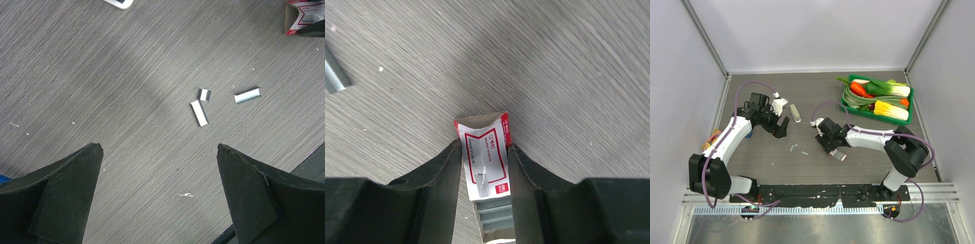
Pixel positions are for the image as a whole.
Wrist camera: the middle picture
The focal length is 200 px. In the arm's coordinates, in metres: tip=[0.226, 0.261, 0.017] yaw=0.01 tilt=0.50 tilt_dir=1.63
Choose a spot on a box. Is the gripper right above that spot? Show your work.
Box: pixel (486, 168)
Going straight down, the gripper lands at: (484, 145)
Offset right in the image ≈ 0.002 m
Offset up in the image ≈ -0.013 m
Image right, in the arm's axes = (cos(yaw), sin(yaw)) = (cos(0.01), sin(0.01)) = (1.000, 0.010)
Image up, in the arm's axes = (-sin(yaw), cos(yaw)) = (-0.010, 1.000)
Move = offset right × image right + offset up × image up = 0.002 × (1.000, 0.010) + (-0.013) × (-0.010, 1.000) = (0.002, -0.013) m
Goal = tip + move = (0.226, 0.261) + (0.002, -0.013) = (0.228, 0.248) m
Length of the move = √(0.002² + (-0.013)²) = 0.013 m
Lined up (within 0.02 m)? 0.013 < 0.02, so yes
